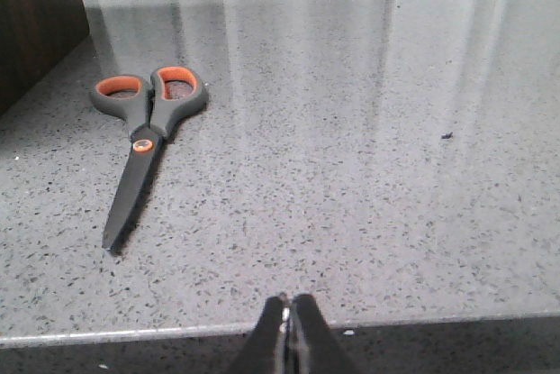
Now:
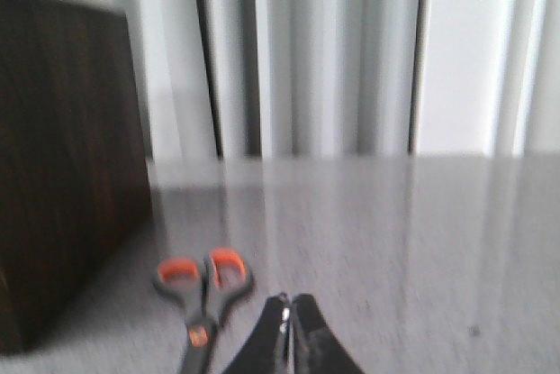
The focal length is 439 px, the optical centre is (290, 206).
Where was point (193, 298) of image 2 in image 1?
[137, 114]
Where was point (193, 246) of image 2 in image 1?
[138, 64]
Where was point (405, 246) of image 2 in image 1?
[380, 61]
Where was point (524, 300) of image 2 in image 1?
[503, 108]
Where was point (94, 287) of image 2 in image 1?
[22, 103]
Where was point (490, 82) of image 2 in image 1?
out of view
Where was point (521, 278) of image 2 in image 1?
[503, 89]
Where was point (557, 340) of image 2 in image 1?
[535, 143]
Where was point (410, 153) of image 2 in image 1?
out of view
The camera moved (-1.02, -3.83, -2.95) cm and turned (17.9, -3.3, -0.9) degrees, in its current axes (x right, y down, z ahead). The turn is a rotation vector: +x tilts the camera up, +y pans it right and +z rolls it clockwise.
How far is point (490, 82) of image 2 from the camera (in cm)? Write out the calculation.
Same point in image 1: out of view, so can't triangulate
Estimated depth ≈ 74.0 cm
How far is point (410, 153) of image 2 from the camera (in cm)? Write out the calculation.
Same point in image 1: out of view, so can't triangulate
Estimated depth ≈ 78.1 cm
